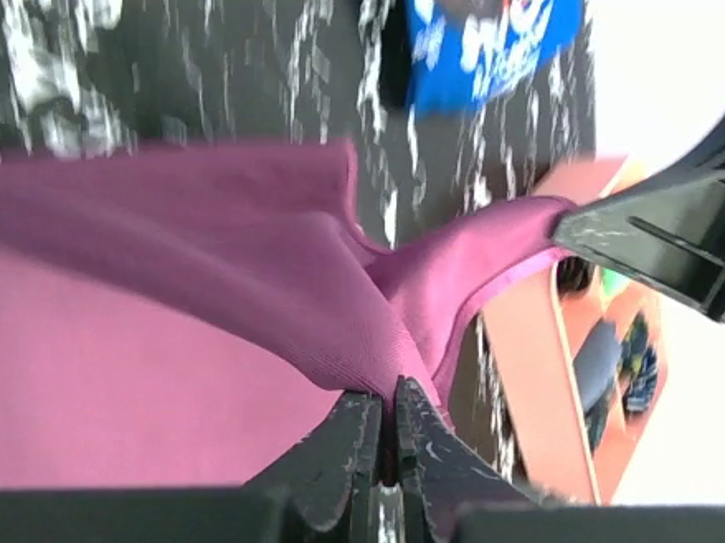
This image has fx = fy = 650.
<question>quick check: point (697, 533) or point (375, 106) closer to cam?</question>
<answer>point (697, 533)</answer>
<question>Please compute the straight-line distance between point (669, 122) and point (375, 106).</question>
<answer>43.3 cm</answer>
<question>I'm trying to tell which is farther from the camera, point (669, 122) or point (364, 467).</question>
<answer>point (669, 122)</answer>
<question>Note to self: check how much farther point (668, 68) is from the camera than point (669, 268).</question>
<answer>41.1 cm</answer>
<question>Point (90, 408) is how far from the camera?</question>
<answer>30.9 cm</answer>
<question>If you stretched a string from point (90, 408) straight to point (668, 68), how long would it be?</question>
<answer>67.9 cm</answer>
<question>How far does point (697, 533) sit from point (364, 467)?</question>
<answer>6.4 cm</answer>
